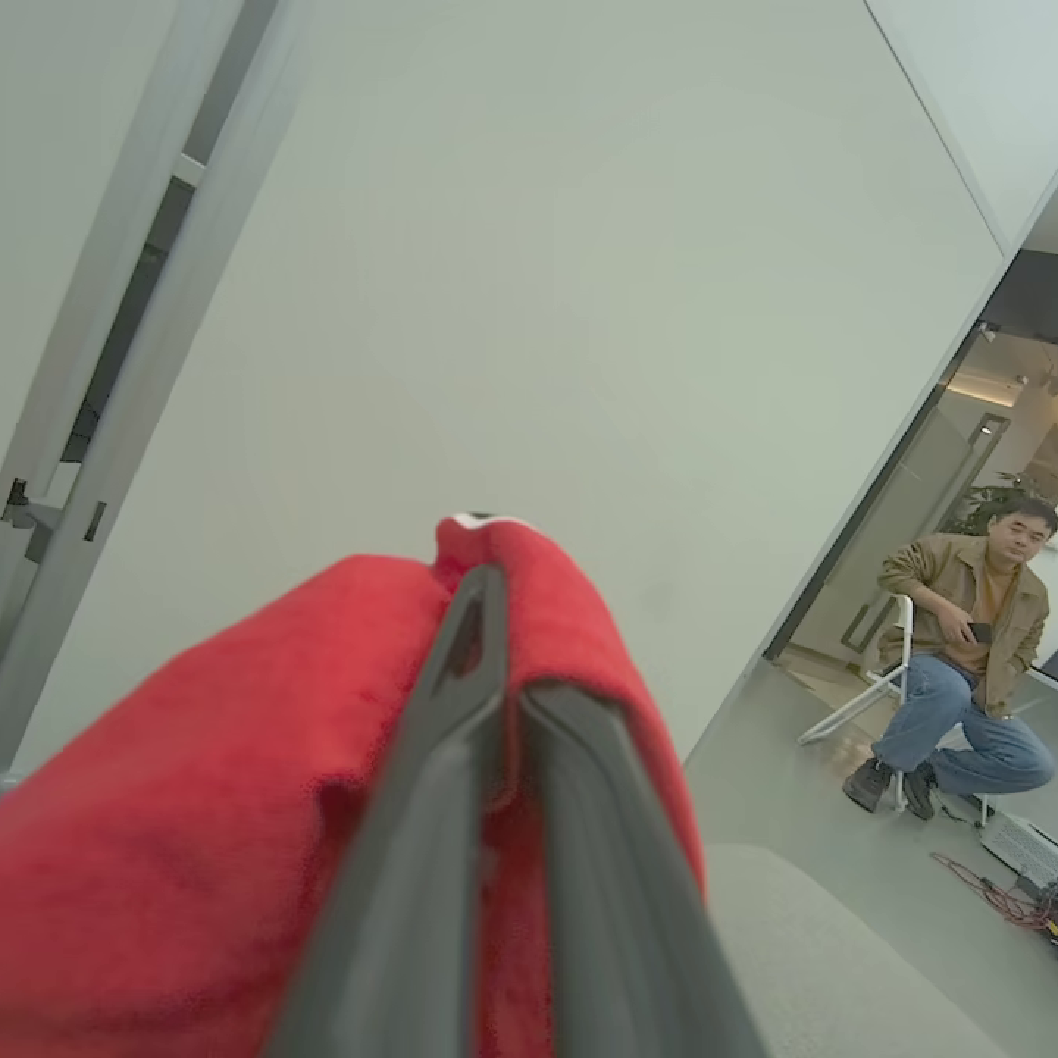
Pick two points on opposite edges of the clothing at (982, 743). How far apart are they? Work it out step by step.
Real span ≈ 56.0 cm
Endpoints: (901, 705), (1051, 777)
Span in the image = √((1051 - 901)² + (777 - 705)²) = 166 px
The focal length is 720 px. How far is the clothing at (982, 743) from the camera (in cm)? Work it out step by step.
Distance from the camera = focal length × real span / span in the image = 720 × 56.0 / 166 = 242.9 cm
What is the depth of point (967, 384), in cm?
340.5
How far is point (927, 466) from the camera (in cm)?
339.2
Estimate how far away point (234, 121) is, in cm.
48.6
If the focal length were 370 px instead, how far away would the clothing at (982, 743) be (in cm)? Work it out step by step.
Distance from the camera = focal length × real span / span in the image = 370 × 56.0 / 166 = 124.8 cm
